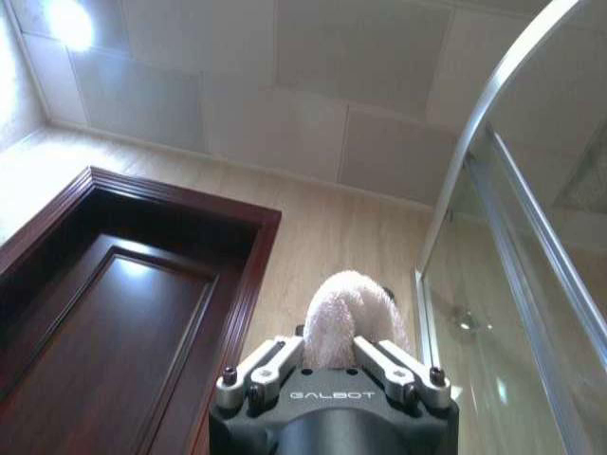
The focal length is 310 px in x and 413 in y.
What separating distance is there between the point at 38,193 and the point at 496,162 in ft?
5.20

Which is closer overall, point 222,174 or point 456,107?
point 456,107

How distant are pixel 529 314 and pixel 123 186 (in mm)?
1404

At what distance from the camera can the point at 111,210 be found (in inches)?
51.03

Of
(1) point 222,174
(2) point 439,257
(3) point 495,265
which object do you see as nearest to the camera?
(3) point 495,265

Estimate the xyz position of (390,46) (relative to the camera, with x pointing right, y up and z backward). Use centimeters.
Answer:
(29.6, 48.1, -106.8)

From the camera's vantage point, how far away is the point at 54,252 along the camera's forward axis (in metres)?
1.09

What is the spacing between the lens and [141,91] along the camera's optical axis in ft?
4.45

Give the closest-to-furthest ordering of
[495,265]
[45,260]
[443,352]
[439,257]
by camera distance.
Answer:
[495,265] < [443,352] < [439,257] < [45,260]

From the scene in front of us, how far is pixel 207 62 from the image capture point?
122.9cm

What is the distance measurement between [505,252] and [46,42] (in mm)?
1826

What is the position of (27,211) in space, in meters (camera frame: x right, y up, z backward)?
(-1.041, 0.053, -1.143)

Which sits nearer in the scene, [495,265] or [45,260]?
[495,265]

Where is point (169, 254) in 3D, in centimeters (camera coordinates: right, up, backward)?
(-52.4, -6.8, -118.1)

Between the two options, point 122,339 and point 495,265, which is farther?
point 122,339

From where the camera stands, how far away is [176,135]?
1417 mm

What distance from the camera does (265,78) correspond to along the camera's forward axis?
1208 mm

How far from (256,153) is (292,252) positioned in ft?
1.46

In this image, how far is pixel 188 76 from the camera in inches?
50.19

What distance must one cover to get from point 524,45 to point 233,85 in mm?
974

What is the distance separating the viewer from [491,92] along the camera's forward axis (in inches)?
29.51

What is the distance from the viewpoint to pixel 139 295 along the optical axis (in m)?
1.05
